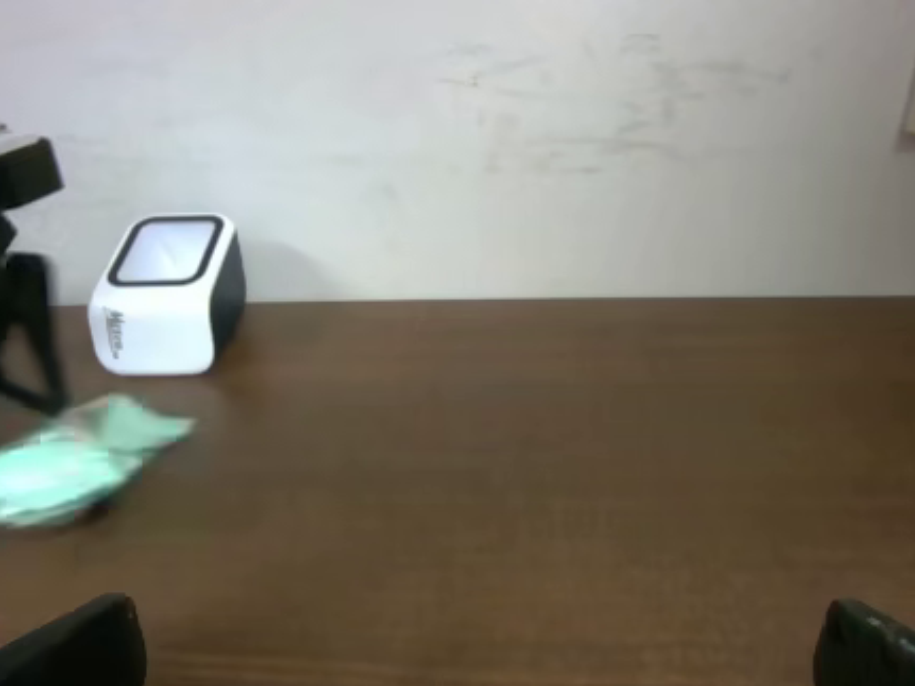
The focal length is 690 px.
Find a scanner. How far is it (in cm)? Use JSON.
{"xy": [166, 296], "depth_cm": 49.6}
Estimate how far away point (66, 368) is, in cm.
53.4
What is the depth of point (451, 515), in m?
0.38
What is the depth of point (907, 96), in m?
0.55
